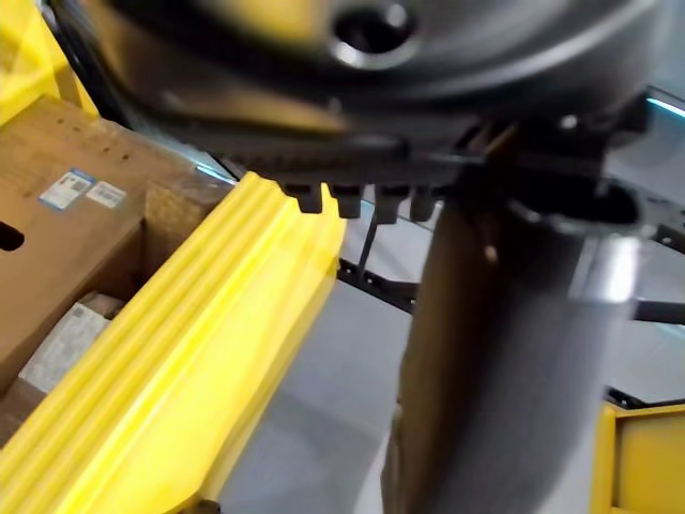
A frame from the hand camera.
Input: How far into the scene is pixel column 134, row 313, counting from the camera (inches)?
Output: 8.1 in
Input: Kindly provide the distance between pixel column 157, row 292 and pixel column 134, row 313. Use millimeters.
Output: 18 mm
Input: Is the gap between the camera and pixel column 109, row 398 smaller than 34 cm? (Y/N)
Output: Y
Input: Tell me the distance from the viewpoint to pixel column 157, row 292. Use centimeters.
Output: 21.3 cm
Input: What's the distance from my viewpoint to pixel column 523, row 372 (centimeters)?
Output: 4.8 cm
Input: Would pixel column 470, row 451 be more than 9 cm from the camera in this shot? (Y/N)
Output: N
